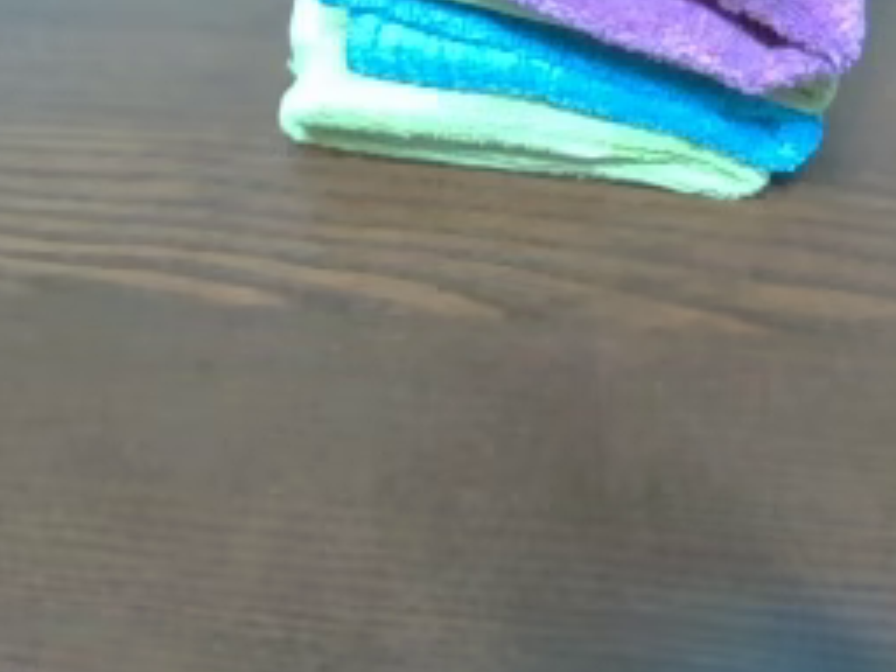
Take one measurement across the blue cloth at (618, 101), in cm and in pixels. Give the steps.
Physical size ≈ 14.3 cm
Edges: (349, 15), (802, 160)
Apparent size = √((802 − 349)² + (160 − 15)²) = 476 px
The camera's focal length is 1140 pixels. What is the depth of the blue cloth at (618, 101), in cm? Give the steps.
Depth = focal length × physical size ÷ apparent size = 1140 × 14.3 ÷ 476 = 34.2 cm
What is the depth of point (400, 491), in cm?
27.9
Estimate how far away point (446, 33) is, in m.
0.334
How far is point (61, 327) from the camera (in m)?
0.318
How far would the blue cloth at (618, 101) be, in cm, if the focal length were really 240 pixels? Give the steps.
Depth = focal length × physical size ÷ apparent size = 240 × 14.3 ÷ 476 = 7.2 cm
